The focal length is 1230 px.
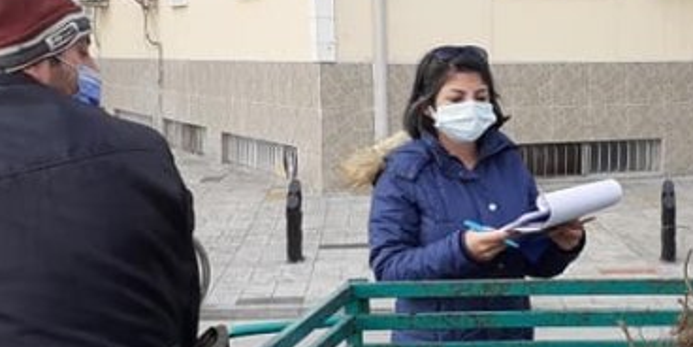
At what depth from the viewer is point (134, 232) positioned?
2.34 m

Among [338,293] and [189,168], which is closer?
[338,293]

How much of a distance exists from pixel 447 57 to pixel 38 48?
1.72 metres

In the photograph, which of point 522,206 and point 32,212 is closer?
point 32,212

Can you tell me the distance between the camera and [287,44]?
1347cm

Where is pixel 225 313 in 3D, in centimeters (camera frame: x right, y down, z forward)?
(-79, 92, 835)

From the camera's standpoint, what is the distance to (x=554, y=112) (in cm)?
1282

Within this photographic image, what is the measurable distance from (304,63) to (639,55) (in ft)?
11.7

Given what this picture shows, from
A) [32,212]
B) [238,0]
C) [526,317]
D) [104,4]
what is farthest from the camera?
[104,4]

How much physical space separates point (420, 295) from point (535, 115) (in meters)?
9.70

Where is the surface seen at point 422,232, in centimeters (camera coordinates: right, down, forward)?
(23, 18, 377)

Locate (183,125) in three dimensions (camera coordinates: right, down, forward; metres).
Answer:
(-2.45, -0.74, 19.34)

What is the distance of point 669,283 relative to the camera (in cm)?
319

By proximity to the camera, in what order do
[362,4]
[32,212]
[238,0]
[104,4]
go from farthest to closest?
1. [104,4]
2. [238,0]
3. [362,4]
4. [32,212]

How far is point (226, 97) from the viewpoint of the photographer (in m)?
16.0

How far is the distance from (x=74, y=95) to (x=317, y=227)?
8.64 m

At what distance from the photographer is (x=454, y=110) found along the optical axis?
3.75 m

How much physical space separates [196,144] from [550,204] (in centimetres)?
1528

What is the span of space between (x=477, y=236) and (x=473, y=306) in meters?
0.26

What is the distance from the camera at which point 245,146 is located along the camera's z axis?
1593 cm

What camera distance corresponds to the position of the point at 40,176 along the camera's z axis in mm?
2250

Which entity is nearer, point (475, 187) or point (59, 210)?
point (59, 210)

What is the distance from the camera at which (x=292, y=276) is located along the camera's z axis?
9347mm
